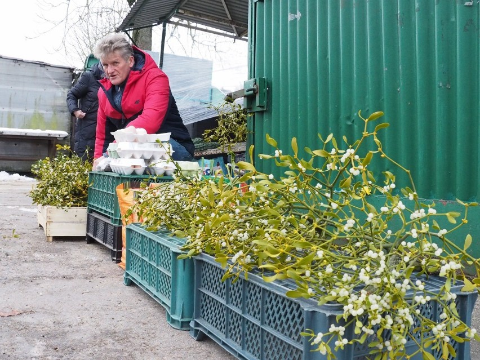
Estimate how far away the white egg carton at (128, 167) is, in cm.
359.0
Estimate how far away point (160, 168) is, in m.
3.715
